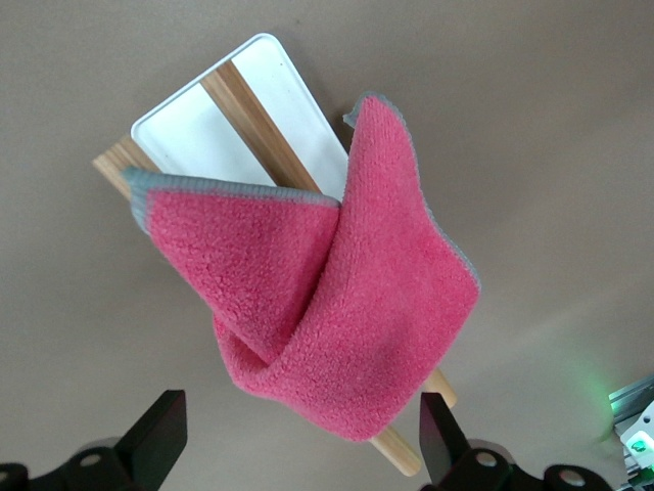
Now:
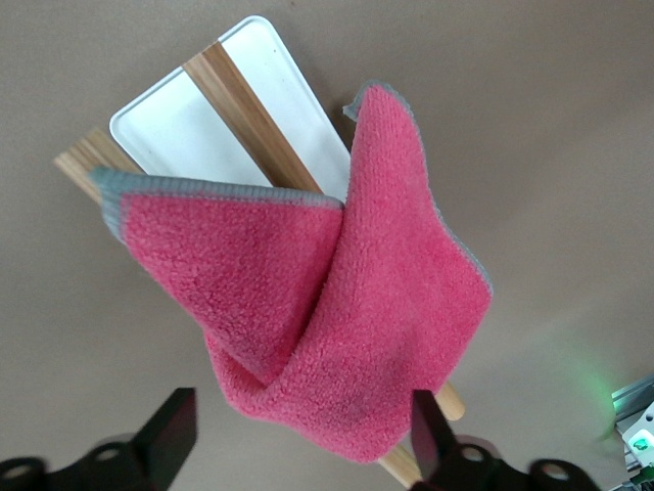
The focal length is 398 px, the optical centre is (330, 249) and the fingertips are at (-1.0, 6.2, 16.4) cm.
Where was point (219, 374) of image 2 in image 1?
[226, 359]
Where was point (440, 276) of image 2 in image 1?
[431, 271]
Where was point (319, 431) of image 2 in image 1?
[316, 407]
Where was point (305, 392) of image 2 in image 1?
[303, 370]
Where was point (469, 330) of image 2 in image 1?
[457, 322]
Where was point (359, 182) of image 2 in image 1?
[354, 183]
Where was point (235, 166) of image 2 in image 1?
[243, 168]
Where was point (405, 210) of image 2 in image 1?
[396, 209]
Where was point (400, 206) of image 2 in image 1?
[391, 205]
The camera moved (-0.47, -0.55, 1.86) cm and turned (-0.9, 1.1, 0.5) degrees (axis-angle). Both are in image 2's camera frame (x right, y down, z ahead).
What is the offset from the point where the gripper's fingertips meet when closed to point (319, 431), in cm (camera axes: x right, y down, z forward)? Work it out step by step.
Match in image 1: (316, 407)
Lens distortion: small
Corrected for the turn = (316, 407) rotated by (0.9, -1.1, -0.5) degrees = (310, 400)
Disparity in y = 400 - 431 = -31 px
Pixels from centre = 400 - 249 = 151 px
Depth = (focal length × move down - pixels from centre × move ahead) / disparity = (398 × (-0.55) - 151 × 1.86) / (-31) = (-218.9 - 280.86) / (-31) = -499.76 / (-31) = 16.1 cm
Right of the camera = (x - centre x) × depth / focal length = (319 - 330) × 16.1 / 398 = -0.4 cm
Down from the camera = (y - centre y) × depth / focal length = (431 - 249) × 16.1 / 398 = 7.4 cm
From the fingertips = (right, down, depth) - fingertips = (-0.4, 7.4, 16.1) - (-1.0, 6.2, 16.4) = (0.6, 1.2, -0.3) cm
Between the fingers? maybe
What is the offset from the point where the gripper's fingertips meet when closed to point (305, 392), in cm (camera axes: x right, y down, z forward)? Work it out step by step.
Match in image 1: (303, 370)
Lens distortion: small
Corrected for the turn = (303, 370) rotated by (0.9, -1.1, -0.5) degrees = (296, 364)
Disparity in y = 364 - 392 = -28 px
Pixels from centre = 364 - 249 = 115 px
Depth = (focal length × move down - pixels from centre × move ahead) / disparity = (398 × (-0.55) - 115 × 1.86) / (-28) = (-218.9 - 213.9) / (-28) = -432.8 / (-28) = 15.5 cm
Right of the camera = (x - centre x) × depth / focal length = (305 - 330) × 15.5 / 398 = -1.0 cm
Down from the camera = (y - centre y) × depth / focal length = (392 - 249) × 15.5 / 398 = 5.6 cm
From the fingertips = (right, down, depth) - fingertips = (-1.0, 5.6, 15.5) - (-1.0, 6.2, 16.4) = (0.0, -0.6, -0.9) cm
Between the fingers? yes
